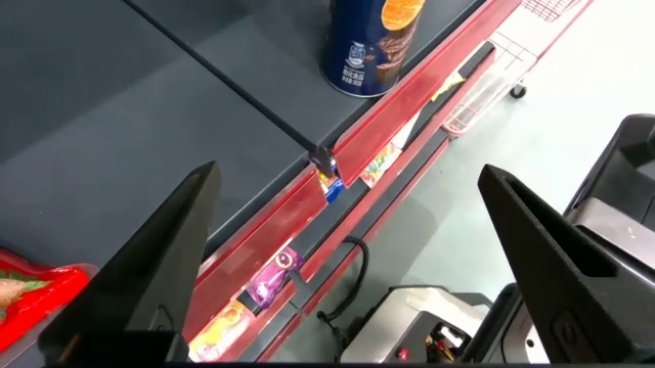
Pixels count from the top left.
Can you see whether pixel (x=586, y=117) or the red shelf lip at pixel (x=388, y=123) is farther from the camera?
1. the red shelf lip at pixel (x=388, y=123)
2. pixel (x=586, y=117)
2.
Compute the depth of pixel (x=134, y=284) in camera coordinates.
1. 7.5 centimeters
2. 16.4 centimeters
1.
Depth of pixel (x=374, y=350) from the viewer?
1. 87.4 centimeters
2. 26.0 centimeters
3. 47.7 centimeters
1.
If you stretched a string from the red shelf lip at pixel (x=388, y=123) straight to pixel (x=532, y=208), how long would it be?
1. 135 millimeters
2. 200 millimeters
2.
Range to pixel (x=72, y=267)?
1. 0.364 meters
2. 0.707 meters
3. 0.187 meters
3.
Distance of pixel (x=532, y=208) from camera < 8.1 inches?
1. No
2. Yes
2.
